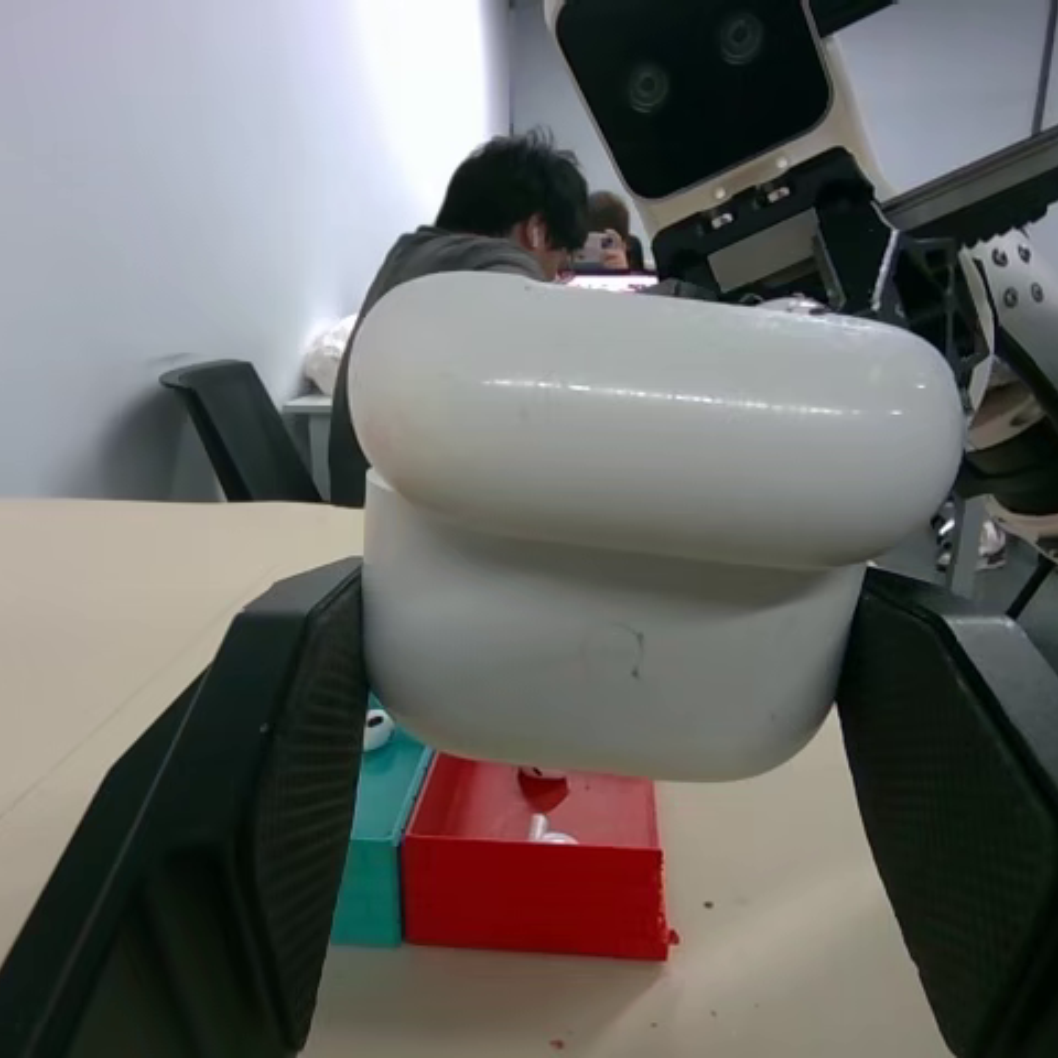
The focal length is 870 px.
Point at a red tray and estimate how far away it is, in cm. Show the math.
Position in the image: (486, 887)
Opposite edges: (404, 848), (662, 865)
Span in pixels = sqrt((662 - 404)^2 + (865 - 848)^2) = 259 px
Real span ≈ 7.1 cm
Distance = focal length * real span / span in pixels = 870 * 7.1 / 259 = 23.8 cm
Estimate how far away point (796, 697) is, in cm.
8.8
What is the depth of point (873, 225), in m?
0.143
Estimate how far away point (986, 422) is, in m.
0.257
